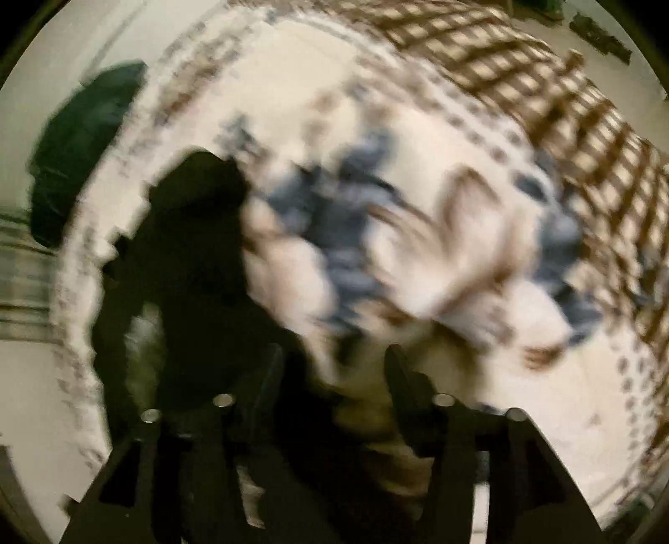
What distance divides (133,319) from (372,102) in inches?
15.16

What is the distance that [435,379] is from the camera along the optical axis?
14.6cm

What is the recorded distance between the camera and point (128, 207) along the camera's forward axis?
0.352 m

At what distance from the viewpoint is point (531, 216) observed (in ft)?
0.411

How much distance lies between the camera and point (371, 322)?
0.165 meters

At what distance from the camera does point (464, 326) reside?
14.2 cm

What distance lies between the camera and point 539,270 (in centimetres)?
12.4

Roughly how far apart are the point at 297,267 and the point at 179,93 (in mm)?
503

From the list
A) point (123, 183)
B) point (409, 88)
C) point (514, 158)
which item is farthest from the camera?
point (123, 183)

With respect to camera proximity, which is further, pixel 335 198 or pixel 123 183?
pixel 123 183

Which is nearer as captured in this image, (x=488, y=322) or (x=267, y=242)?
(x=488, y=322)

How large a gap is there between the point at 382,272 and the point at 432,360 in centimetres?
6.4

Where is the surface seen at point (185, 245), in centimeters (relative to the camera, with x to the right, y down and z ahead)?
(-15.4, -3.9, 23.9)

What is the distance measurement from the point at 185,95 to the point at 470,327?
562mm

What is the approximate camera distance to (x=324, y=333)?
0.178 m

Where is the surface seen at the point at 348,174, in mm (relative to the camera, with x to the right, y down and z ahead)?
(12, -79, 176)

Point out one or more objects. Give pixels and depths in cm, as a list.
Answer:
- black shirt (196,268): 22.7 cm

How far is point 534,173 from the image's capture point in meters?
0.122
